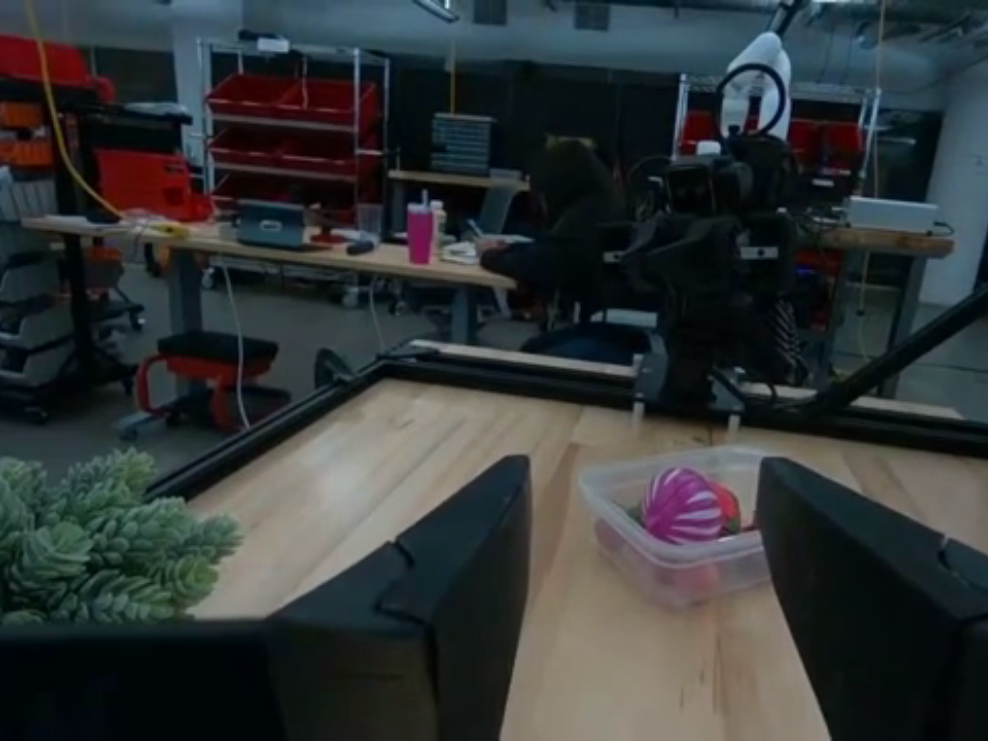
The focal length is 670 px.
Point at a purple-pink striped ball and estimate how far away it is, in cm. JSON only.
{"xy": [684, 517], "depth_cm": 40.4}
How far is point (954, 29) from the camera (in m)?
4.633
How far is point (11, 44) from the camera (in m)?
2.361
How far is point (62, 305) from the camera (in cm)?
273.0
